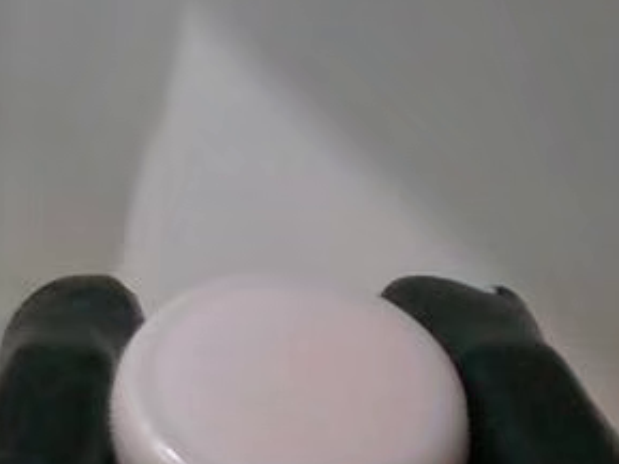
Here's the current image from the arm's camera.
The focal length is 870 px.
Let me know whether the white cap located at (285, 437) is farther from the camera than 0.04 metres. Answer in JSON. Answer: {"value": true}
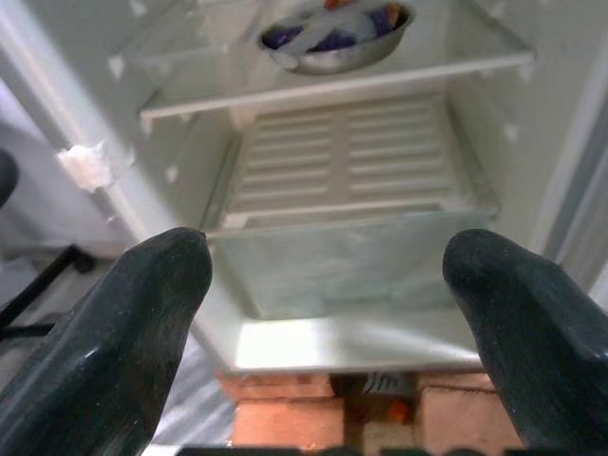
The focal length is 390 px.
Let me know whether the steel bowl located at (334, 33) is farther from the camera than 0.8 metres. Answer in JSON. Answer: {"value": false}
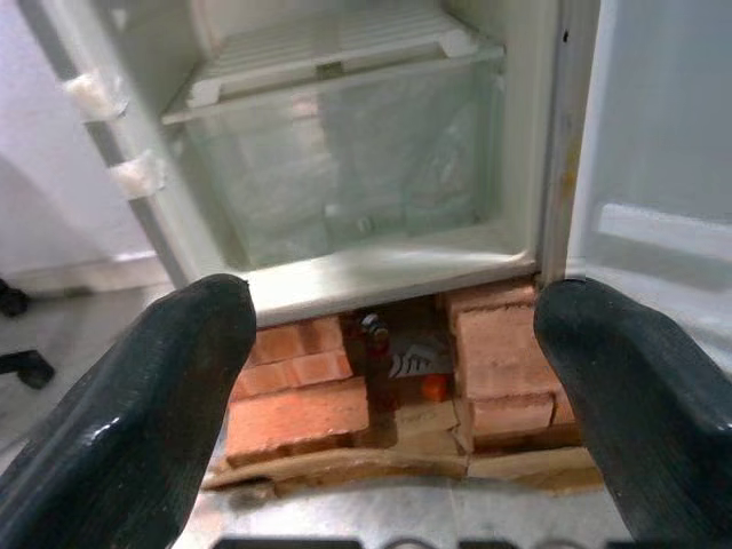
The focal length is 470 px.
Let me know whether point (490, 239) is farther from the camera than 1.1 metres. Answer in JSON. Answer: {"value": false}
